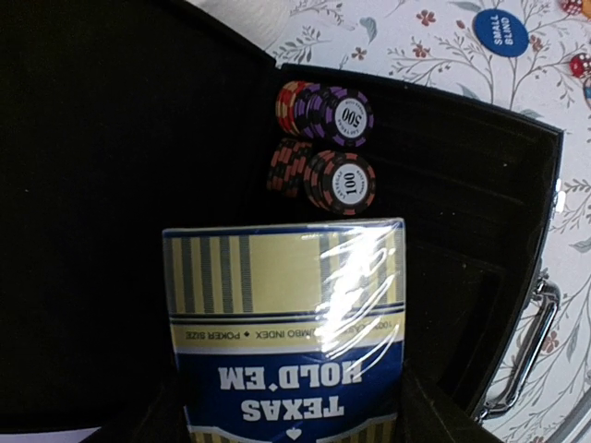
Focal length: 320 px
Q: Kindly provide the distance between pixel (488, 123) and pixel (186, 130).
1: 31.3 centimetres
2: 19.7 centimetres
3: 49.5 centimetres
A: 2
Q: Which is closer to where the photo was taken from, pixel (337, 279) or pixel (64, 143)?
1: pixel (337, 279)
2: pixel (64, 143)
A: 1
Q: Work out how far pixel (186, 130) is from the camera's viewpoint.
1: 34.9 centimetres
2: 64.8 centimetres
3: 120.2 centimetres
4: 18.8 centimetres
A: 4
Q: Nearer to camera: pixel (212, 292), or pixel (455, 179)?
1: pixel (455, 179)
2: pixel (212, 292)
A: 2
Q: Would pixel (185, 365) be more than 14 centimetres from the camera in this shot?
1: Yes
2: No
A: 2
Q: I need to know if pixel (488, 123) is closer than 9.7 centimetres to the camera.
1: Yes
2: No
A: 2
